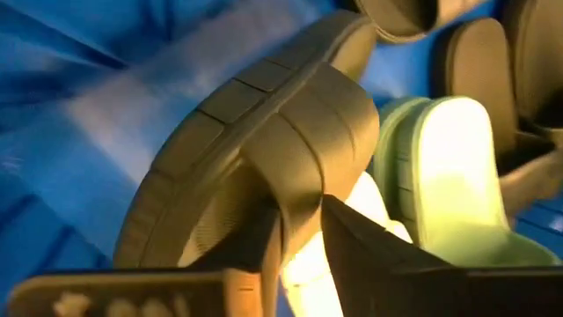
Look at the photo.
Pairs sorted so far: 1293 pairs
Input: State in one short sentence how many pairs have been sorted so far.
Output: So far, 1293 pairs have been sorted.
Input: I need the actual distance from the black slide at (263, 167) to point (153, 140), not the on-screen one. Round it.
Output: 6in
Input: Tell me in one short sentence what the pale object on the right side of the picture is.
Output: It is a pale green slide sandal.
Input: From the viewpoint of this shot, is point (452, 40) under 4.8in away?
Output: No
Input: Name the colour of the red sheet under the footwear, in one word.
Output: Blue
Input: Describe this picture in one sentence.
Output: A gripper reaches in from the bottom edge towards a dark slide sandal, with more footwear around it on a shiny blue surface.
